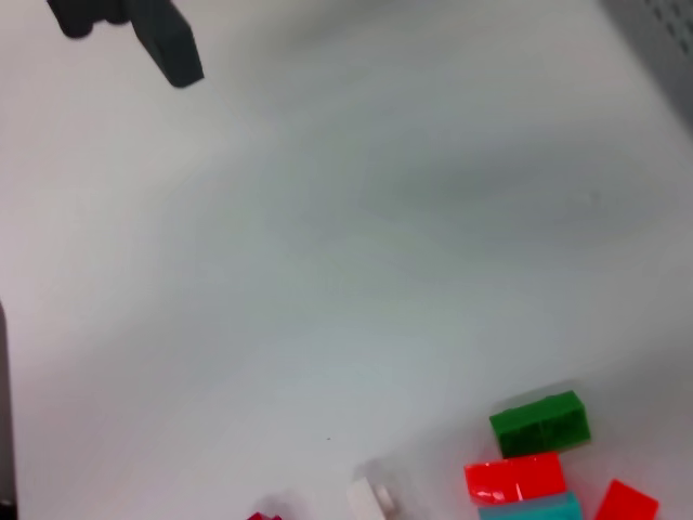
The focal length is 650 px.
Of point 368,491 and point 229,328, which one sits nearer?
point 368,491

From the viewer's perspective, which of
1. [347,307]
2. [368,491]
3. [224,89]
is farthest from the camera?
[224,89]

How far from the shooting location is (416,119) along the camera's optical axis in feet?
1.049

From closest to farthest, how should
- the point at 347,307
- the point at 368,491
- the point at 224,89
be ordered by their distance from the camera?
the point at 368,491 → the point at 347,307 → the point at 224,89

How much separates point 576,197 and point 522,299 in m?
0.054

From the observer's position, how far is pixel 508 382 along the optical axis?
9.85 inches

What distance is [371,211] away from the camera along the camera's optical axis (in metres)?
0.299

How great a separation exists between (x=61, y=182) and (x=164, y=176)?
0.190ft

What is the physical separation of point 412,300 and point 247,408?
3.17 inches

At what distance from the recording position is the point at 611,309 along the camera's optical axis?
256 mm

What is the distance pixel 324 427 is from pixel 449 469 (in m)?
0.050

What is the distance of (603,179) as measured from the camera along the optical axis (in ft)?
0.932

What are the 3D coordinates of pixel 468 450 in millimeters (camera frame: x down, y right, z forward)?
(68, 42, 241)

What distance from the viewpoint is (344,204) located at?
30.5 centimetres

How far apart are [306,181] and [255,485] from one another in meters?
0.141

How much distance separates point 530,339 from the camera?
0.257 metres

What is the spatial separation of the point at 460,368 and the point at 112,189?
201mm

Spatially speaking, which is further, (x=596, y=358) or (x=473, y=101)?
(x=473, y=101)

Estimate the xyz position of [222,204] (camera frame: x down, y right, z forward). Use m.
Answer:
(-0.029, -0.063, 0.319)

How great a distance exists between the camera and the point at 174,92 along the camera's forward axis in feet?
1.188

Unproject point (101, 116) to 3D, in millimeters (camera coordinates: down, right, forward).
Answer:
(-81, -139, 365)

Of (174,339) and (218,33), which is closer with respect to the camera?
(174,339)

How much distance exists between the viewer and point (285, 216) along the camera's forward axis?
308 mm
